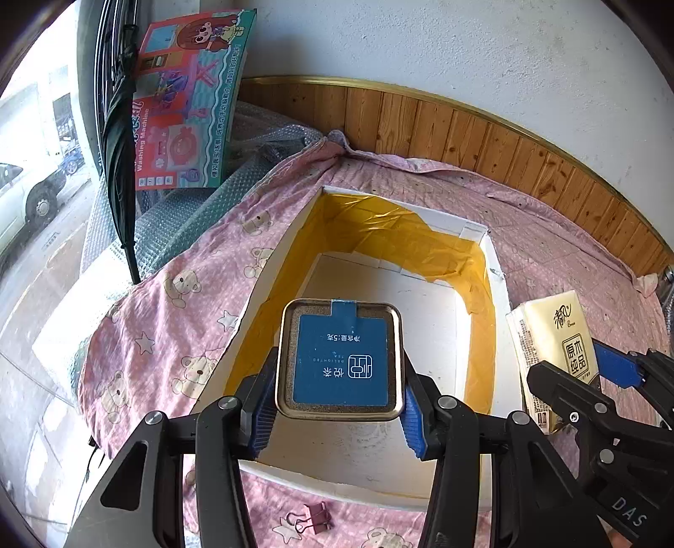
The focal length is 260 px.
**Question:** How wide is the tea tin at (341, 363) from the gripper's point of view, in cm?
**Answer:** Roughly 4.6 cm

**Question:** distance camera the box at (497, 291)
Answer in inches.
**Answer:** Roughly 9.0 in

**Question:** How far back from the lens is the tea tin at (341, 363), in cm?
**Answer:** Roughly 9.2 cm

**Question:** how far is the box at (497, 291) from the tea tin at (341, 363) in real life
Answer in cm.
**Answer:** Roughly 21.4 cm

